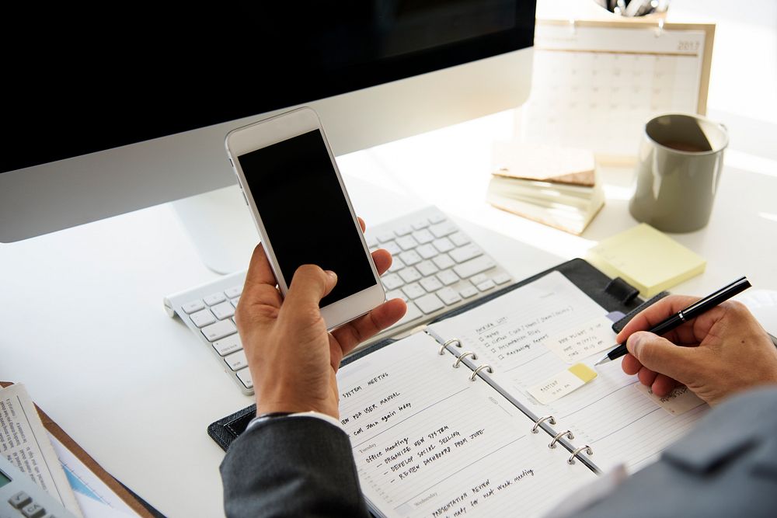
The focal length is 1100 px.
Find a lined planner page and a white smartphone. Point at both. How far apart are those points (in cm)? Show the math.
Lined planner page: at (536, 363), depth ≈ 79.3 cm
White smartphone: at (304, 209), depth ≈ 75.2 cm
Offset across the image ≈ 19.8 cm
Depth offset = 79.3 - 75.2 = 4.1 cm
Total distance = √(offset across the image² + depth offset²) = √(19.8² + 4.1²) = 20.2 cm
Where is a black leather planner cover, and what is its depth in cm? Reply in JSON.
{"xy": [571, 271], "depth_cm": 88.3}
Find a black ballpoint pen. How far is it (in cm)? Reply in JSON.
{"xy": [684, 314], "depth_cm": 77.3}
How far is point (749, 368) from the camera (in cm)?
74.3
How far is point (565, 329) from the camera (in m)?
0.822
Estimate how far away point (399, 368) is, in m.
0.791
